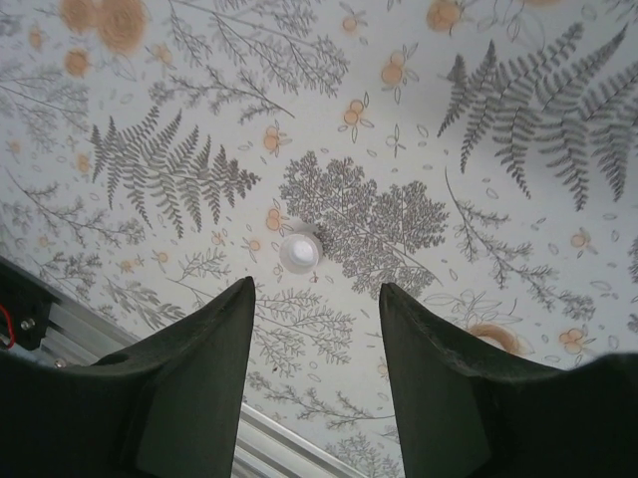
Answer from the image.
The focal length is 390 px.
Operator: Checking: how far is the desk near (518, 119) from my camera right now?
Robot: 236 mm
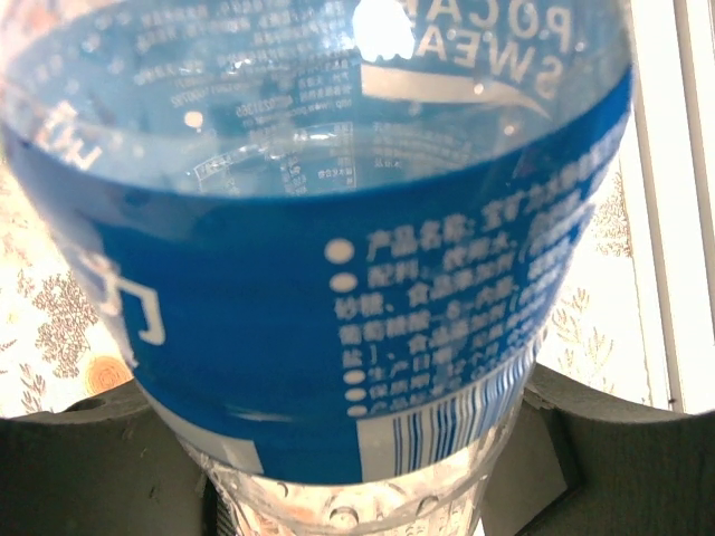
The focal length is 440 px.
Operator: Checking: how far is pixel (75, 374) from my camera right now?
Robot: 336 mm
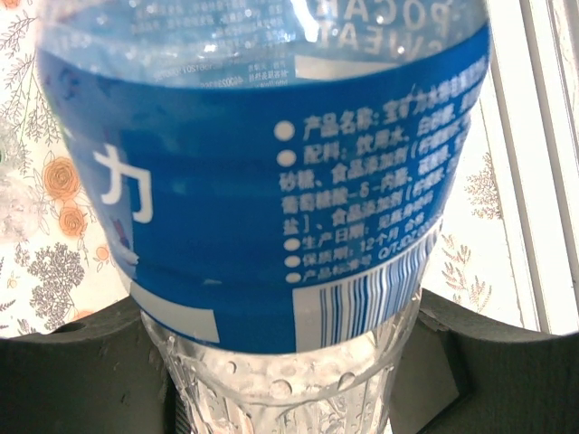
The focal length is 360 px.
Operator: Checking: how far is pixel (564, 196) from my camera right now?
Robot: 273 mm
